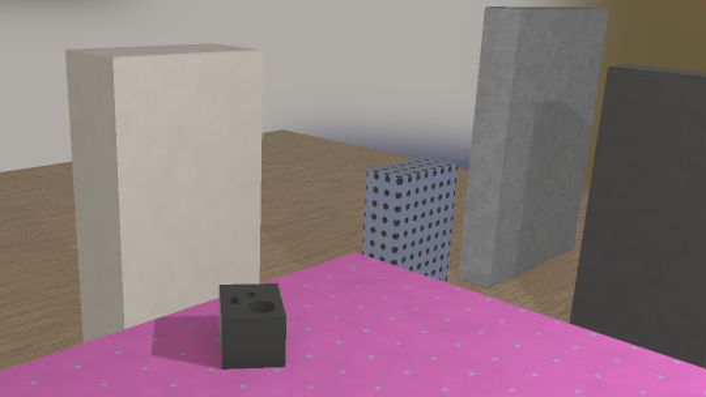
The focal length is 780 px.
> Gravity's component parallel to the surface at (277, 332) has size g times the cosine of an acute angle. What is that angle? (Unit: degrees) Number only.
0
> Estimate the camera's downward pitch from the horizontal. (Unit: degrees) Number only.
15
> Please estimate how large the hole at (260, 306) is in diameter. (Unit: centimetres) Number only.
3.9
